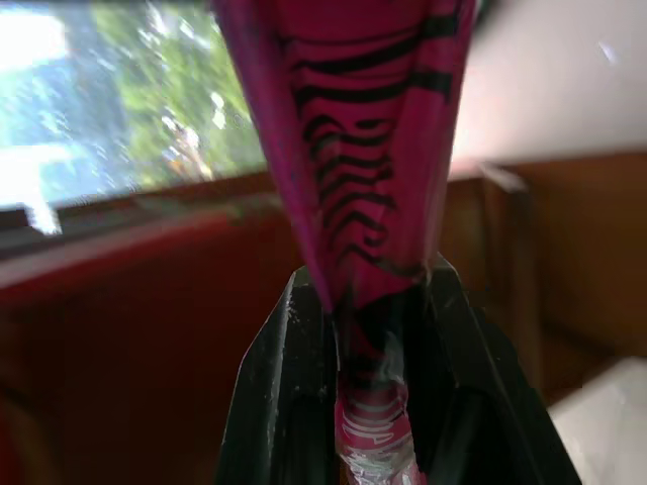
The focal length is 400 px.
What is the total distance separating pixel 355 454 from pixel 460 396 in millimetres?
39

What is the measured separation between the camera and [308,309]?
0.226ft

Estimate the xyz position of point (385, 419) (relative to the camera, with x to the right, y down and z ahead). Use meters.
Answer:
(0.013, 0.036, 0.081)

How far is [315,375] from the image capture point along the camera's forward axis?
0.200 feet

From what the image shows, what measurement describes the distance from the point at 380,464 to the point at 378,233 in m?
0.059

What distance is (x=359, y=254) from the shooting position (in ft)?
0.204

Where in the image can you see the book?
(354, 120)

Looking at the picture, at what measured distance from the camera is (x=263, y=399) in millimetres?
60

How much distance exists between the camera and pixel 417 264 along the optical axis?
2.50 inches

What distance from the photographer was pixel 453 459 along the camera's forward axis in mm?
63

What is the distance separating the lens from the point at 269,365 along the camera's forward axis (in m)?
0.063

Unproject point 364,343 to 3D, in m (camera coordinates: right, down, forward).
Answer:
(0.007, 0.017, 0.070)

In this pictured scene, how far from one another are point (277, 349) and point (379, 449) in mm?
40

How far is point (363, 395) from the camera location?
7.8cm
